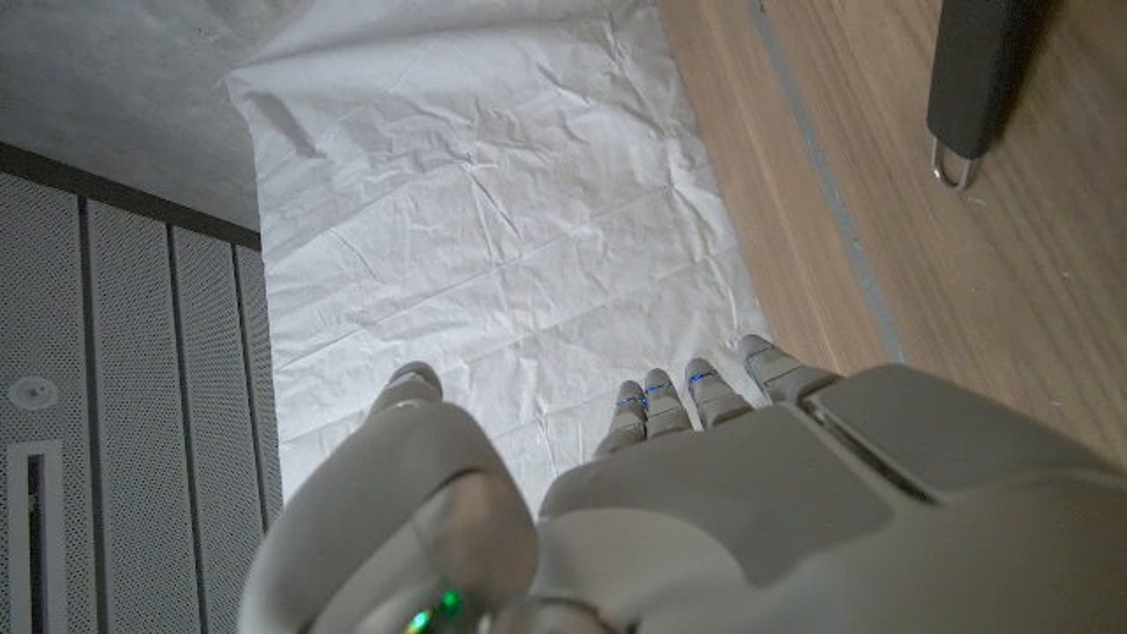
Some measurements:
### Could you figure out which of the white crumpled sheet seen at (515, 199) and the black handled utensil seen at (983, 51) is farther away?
The white crumpled sheet

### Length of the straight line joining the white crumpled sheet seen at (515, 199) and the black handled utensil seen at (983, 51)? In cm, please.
56.2 centimetres

